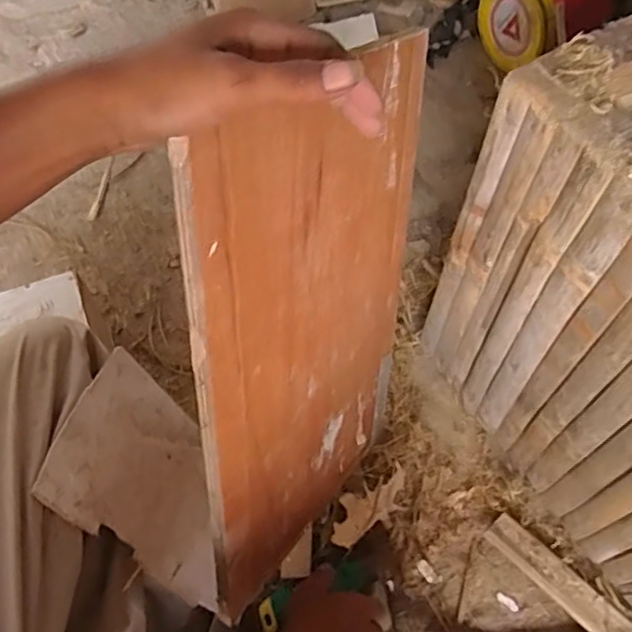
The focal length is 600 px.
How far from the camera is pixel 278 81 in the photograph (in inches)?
10.72

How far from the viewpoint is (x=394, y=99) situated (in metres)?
0.476

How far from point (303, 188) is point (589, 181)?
0.188 m

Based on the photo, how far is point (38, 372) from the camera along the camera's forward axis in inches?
20.61

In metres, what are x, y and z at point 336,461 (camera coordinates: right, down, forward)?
(0.021, 0.153, 0.644)

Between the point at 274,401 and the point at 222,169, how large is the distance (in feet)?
0.694

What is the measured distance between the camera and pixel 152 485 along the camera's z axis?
0.581m

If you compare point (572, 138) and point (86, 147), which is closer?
point (86, 147)

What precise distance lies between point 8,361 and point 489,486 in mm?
525

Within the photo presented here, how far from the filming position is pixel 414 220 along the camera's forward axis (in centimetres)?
88.6

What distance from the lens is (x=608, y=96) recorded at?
41.6cm

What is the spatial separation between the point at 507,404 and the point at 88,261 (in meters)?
0.607

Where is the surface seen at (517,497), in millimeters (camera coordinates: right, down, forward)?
(224, 203, 697)

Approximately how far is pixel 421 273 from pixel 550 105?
1.374 feet

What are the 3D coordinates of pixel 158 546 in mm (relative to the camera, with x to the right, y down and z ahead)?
(-151, 220, 573)

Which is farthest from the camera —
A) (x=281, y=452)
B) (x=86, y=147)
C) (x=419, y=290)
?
(x=419, y=290)

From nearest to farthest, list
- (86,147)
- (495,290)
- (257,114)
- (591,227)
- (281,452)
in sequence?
(86,147) < (257,114) < (591,227) < (281,452) < (495,290)

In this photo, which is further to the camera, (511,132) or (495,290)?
(495,290)

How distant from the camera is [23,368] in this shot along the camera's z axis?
0.519 meters

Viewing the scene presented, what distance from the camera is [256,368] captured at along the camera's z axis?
1.420 ft

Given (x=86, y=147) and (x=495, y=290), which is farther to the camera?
(x=495, y=290)

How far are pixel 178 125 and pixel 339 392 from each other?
0.354 meters

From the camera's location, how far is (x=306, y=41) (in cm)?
30.4
